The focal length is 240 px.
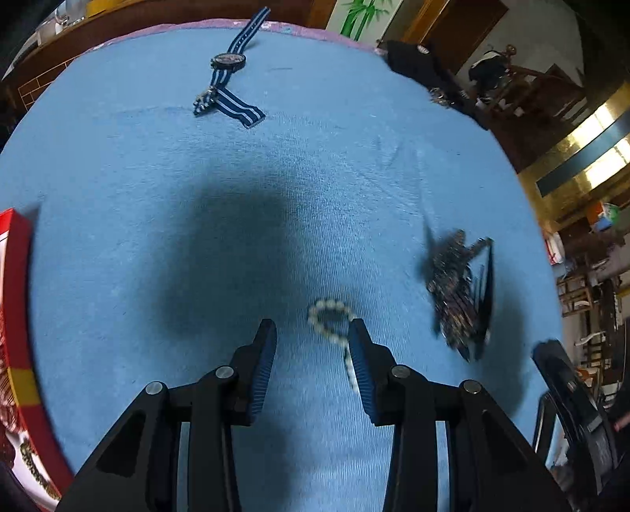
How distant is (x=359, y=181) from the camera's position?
186 millimetres

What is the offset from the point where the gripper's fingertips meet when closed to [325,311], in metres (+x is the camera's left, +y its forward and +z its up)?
(-0.008, 0.014, 0.006)

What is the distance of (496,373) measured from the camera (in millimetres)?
166

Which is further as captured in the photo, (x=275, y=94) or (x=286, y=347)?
(x=275, y=94)

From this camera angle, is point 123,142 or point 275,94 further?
point 275,94

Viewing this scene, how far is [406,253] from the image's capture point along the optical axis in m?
0.176

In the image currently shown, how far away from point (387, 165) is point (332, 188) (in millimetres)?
70

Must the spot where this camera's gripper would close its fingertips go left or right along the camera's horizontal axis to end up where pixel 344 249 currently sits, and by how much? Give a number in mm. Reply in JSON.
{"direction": "right", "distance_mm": 21}

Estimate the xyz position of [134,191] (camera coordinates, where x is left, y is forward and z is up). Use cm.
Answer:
(12.8, 13.2, 5.2)

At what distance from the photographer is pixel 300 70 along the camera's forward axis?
0.755 ft

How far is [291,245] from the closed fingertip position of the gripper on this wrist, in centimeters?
5.3

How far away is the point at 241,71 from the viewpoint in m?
0.204

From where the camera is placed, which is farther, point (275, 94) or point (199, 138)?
point (275, 94)

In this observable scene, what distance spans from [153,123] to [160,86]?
71 mm

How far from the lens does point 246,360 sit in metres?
0.084

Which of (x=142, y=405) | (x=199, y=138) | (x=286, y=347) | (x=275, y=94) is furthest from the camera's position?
(x=275, y=94)

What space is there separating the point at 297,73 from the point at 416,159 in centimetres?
17.5

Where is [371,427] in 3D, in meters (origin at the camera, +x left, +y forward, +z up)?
(-0.038, 0.126, -0.105)

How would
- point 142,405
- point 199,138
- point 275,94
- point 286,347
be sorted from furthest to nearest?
point 275,94 → point 199,138 → point 286,347 → point 142,405

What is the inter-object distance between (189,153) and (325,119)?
0.131 m

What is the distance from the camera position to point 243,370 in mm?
79

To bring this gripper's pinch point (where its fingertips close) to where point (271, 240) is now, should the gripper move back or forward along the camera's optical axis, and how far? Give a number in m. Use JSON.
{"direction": "forward", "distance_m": 0.019}

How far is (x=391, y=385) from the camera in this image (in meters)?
0.073

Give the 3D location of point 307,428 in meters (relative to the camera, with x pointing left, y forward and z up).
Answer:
(0.003, 0.118, -0.096)

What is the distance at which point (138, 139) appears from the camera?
14.4 cm

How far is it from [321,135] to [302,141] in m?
0.021

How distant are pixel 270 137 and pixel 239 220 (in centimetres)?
8.3
